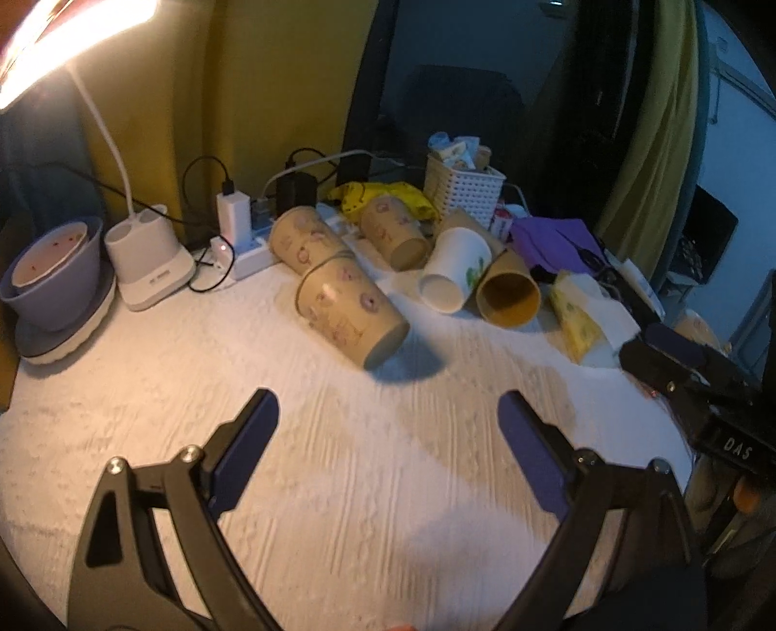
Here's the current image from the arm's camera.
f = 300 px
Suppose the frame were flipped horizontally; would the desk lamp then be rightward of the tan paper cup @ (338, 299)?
yes
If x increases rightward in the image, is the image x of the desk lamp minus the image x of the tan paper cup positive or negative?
negative
